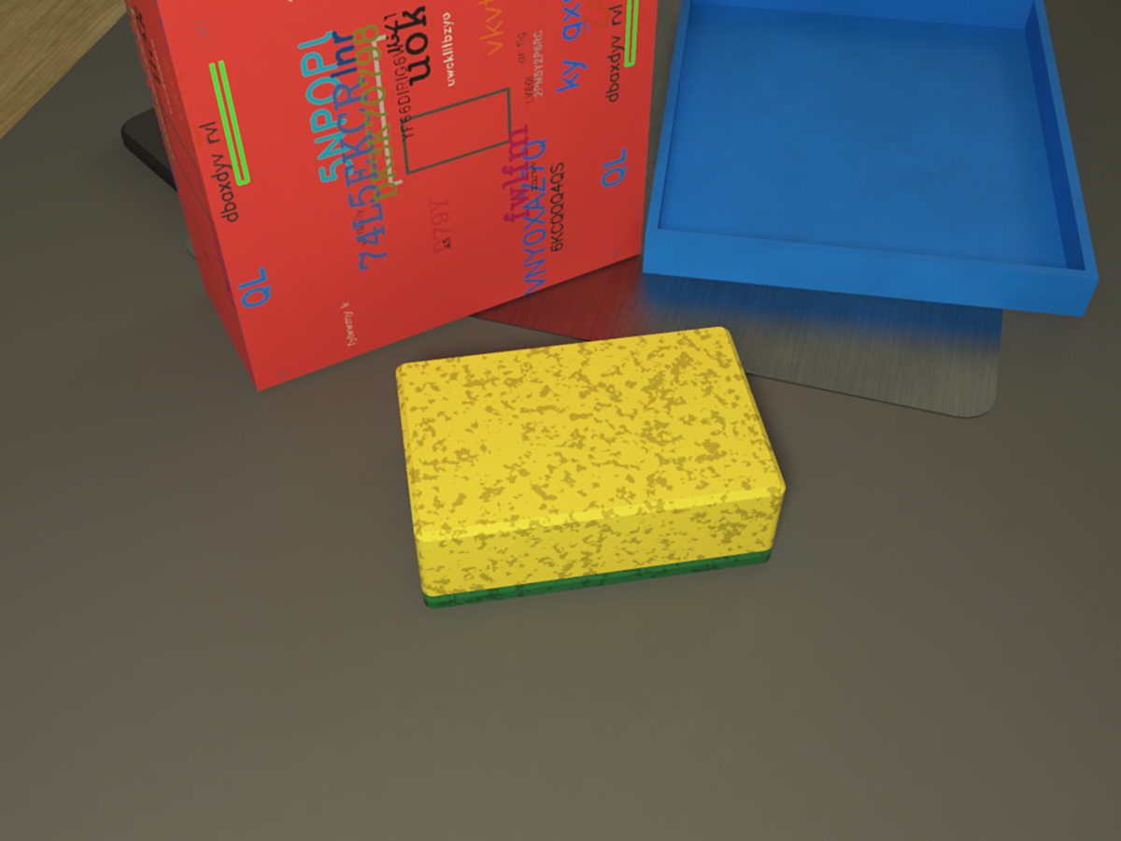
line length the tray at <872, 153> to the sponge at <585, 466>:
23.7 centimetres.
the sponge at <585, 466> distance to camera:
37.9 centimetres.
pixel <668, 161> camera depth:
52.2 centimetres.
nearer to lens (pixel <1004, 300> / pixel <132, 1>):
Pixel <132, 1>.
